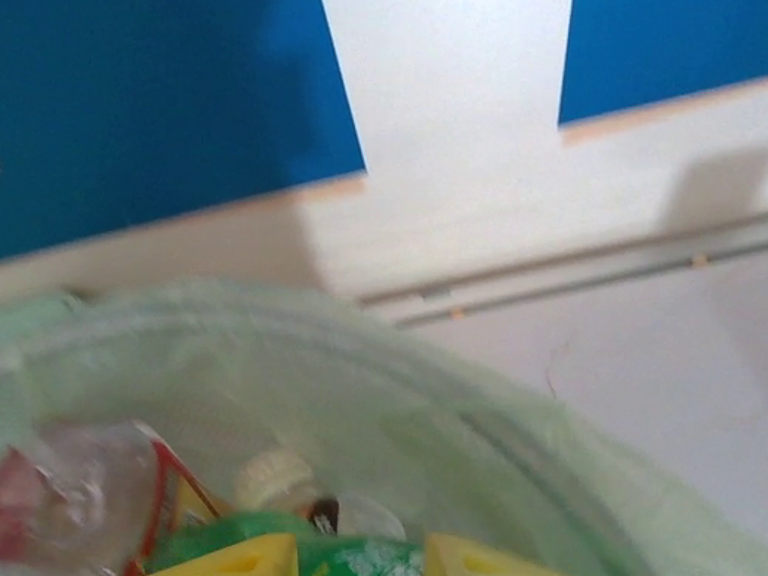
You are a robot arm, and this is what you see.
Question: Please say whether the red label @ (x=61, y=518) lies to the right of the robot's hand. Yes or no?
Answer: no

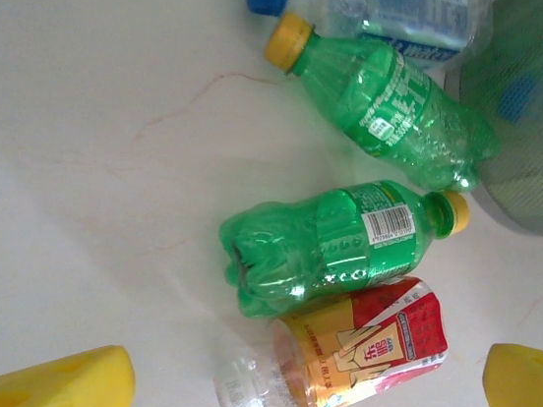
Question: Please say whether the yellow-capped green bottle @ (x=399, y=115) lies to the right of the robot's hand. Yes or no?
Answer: yes

